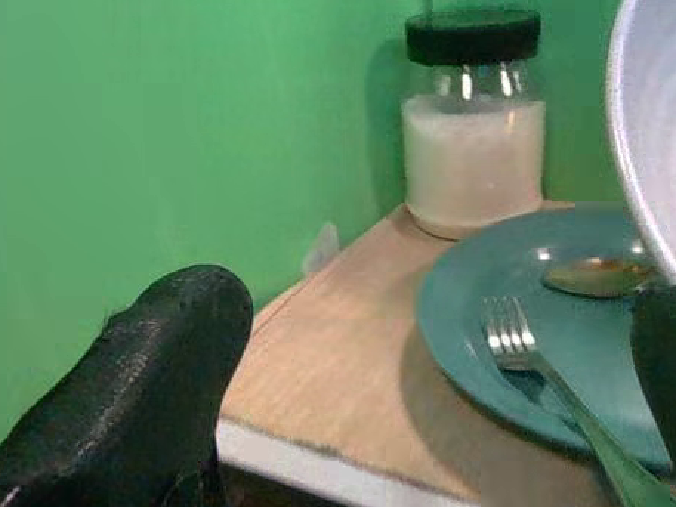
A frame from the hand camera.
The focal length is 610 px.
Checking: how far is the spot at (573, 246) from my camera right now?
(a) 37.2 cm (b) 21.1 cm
(a)
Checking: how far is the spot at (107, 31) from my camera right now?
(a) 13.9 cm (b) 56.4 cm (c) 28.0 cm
(c)
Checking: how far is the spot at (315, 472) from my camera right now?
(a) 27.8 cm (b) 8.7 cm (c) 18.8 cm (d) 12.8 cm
(a)
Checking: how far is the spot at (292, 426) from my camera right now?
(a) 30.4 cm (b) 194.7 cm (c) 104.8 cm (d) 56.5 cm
(a)
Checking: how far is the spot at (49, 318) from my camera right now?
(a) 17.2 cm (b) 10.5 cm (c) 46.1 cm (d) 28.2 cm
(d)
